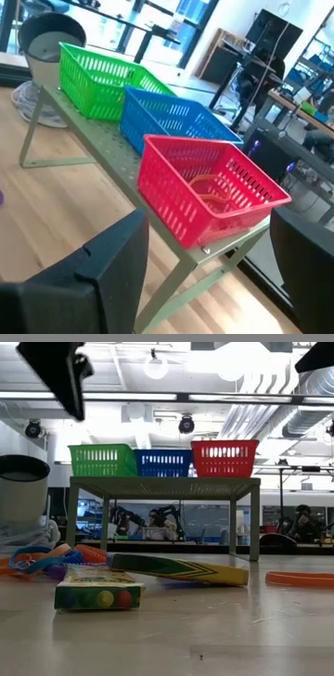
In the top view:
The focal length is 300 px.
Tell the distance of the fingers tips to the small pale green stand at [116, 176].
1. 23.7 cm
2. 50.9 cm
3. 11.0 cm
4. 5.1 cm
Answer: 1.
